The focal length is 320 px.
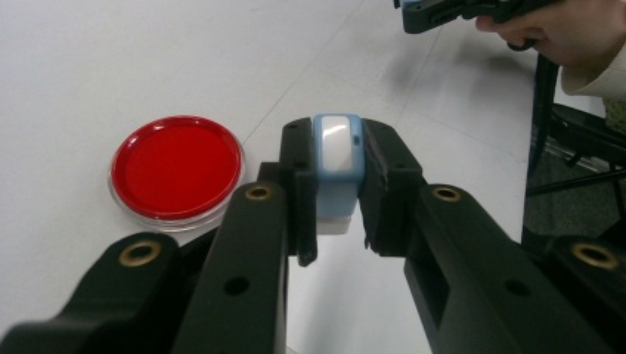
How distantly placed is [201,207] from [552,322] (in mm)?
165

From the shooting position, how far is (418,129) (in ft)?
0.852

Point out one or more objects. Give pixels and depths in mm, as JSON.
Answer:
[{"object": "stamp", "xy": [337, 158], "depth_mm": 101}]

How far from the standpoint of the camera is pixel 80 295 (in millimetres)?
51

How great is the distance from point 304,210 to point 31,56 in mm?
292

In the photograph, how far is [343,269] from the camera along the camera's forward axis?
185 millimetres

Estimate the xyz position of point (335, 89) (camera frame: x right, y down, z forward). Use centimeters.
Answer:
(2.1, -7.5, 27.4)

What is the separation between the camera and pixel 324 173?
0.099 meters

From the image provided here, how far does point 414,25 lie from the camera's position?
0.798ft

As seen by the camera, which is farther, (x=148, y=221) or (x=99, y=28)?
(x=99, y=28)

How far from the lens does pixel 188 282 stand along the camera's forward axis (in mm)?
69

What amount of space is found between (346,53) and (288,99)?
88 millimetres

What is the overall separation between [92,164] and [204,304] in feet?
0.651

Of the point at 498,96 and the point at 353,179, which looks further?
the point at 498,96

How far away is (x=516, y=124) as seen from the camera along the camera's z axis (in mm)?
277

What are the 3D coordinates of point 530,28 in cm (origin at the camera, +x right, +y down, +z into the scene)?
(18.0, -12.1, 26.0)

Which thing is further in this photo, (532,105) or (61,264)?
(532,105)

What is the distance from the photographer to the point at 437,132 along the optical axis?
0.854 feet
